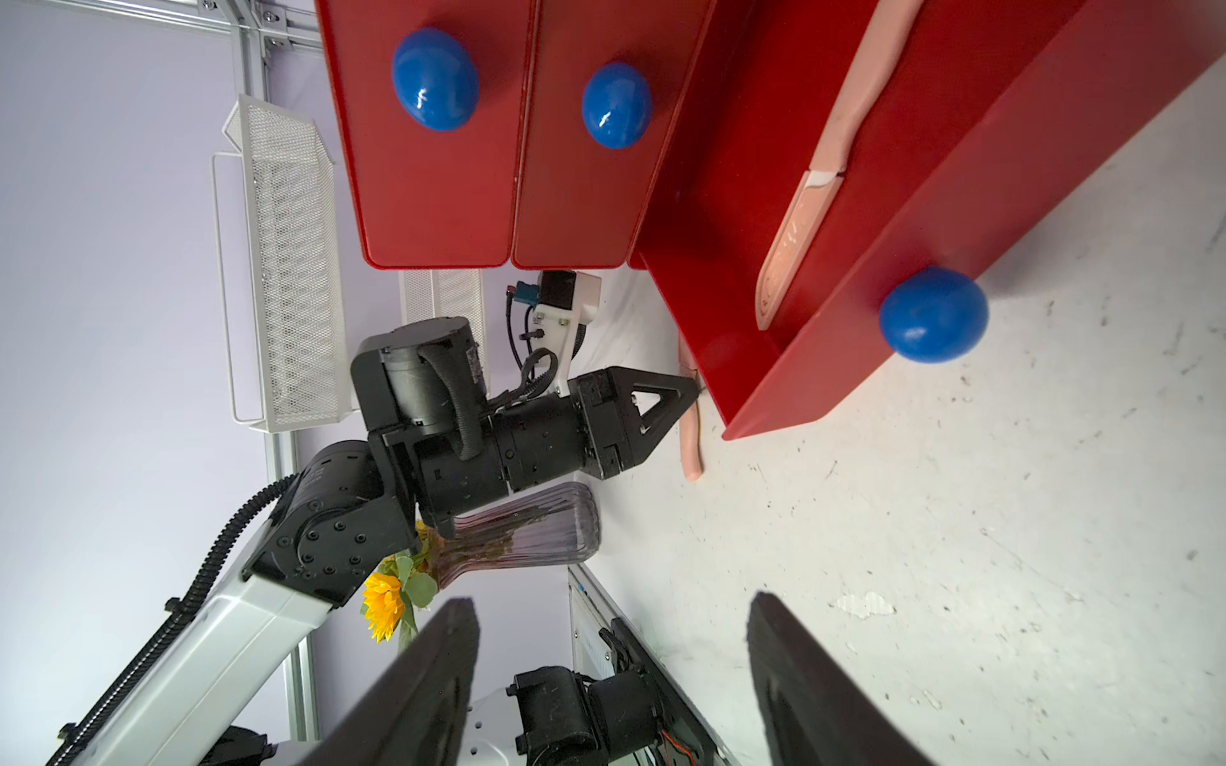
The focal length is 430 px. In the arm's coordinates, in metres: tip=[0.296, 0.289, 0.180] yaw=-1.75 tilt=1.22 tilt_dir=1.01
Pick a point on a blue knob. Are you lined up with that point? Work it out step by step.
Blue knob: at (431, 65)
Going straight down, the gripper lands at: (1033, 512)
Offset right in the picture ≈ -0.091 m
Offset up in the picture ≈ 0.146 m
Picture right, in the arm's axes = (cos(yaw), sin(yaw)) = (cos(-1.75), sin(-1.75)) = (-0.178, -0.984)
Picture up, in the arm's axes = (-sin(yaw), cos(yaw)) = (0.984, -0.178)
Move = offset right × picture right + offset up × picture up = -0.091 × (-0.178, -0.984) + 0.146 × (0.984, -0.178) = (0.160, 0.064) m
Goal = tip + move = (0.296, 0.289) + (0.160, 0.064) = (0.456, 0.353) m
Length of the move = √(0.160² + 0.064²) = 0.172 m
Lined up (within 0.02 m)? 0.172 ≥ 0.02, so no
